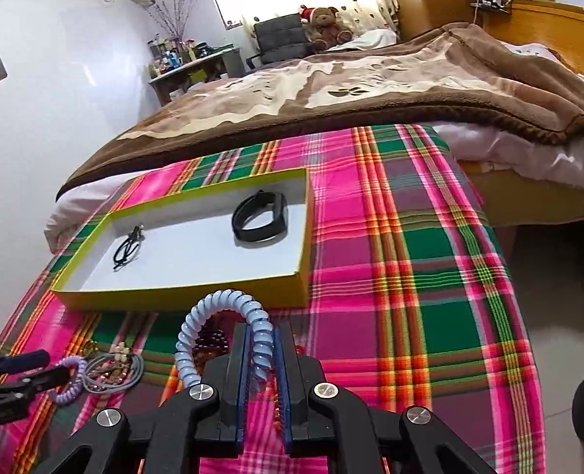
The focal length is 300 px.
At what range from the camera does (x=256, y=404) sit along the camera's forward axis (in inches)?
6.29

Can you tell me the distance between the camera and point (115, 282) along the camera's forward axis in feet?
0.938

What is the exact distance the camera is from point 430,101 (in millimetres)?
496

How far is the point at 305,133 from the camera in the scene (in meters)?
0.579

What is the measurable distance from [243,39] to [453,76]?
2.142 metres

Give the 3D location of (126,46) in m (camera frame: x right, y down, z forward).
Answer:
(-1.320, -1.650, 1.872)

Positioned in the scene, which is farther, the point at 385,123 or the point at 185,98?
the point at 185,98

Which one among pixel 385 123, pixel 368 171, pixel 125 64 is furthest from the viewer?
pixel 125 64

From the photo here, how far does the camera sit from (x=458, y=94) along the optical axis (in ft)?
1.600

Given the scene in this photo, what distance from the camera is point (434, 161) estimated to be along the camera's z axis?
315 mm

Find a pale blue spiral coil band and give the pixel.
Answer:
(230, 325)

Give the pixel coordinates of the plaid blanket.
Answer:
[408, 272]

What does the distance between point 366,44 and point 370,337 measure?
7.814 feet

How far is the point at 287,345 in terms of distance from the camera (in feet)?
0.334

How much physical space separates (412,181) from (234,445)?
0.296 meters

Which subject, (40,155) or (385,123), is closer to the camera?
(385,123)

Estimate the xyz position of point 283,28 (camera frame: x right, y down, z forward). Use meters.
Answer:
(-0.020, -1.766, 2.090)

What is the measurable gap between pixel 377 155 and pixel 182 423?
35.5 centimetres

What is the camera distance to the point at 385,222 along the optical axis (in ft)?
0.847
